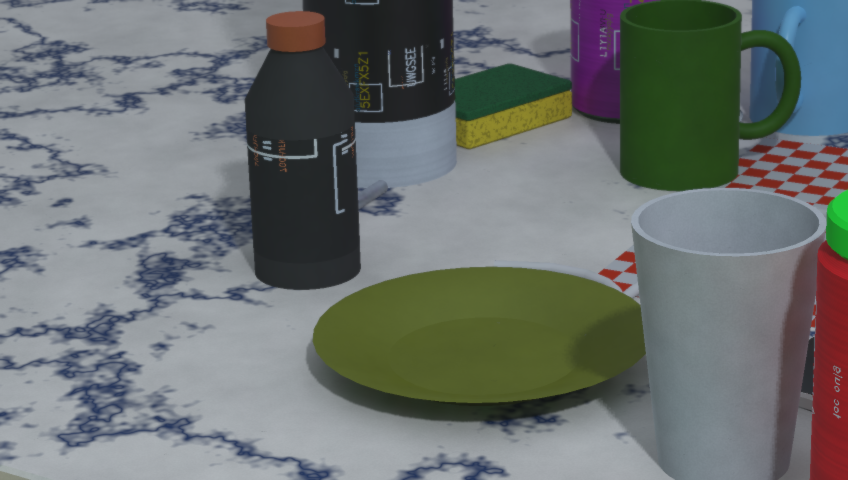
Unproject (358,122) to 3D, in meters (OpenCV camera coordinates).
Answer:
(-0.038, -0.068, 1.327)

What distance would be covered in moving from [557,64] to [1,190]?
408 mm

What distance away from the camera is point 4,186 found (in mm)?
1362

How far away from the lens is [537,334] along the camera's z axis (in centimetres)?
112.4

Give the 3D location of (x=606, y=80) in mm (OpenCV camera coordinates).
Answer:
(113, -99, 1427)

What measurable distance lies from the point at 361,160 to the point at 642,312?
1.297ft

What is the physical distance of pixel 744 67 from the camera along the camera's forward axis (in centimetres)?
154.3

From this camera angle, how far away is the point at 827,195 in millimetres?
1306

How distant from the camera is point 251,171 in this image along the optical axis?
1.19 metres

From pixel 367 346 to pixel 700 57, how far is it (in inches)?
11.95

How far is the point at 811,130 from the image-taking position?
140.4 centimetres

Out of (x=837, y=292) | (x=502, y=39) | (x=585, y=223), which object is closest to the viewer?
(x=837, y=292)

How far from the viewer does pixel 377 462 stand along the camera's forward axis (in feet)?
3.31

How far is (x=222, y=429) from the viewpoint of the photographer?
1043 mm

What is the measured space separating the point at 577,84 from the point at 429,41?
6.21 inches

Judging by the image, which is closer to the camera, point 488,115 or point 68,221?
point 68,221

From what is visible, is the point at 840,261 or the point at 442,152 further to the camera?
the point at 442,152
